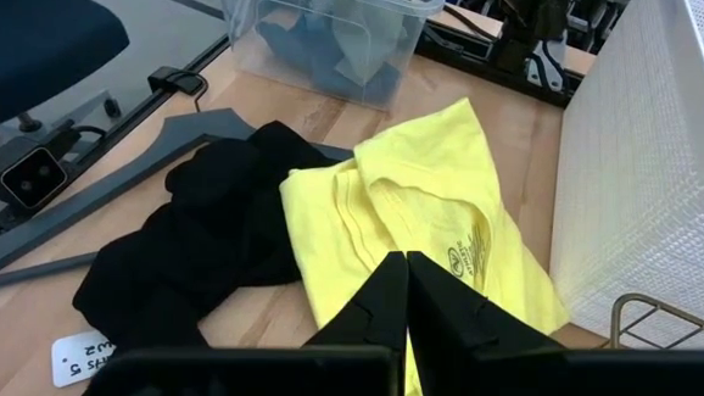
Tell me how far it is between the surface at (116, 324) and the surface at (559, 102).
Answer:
About 590 millimetres.
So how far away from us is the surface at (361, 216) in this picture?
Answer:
Roughly 334 millimetres.
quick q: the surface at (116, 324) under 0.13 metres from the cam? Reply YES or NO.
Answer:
NO
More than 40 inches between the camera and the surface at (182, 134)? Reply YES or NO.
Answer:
NO
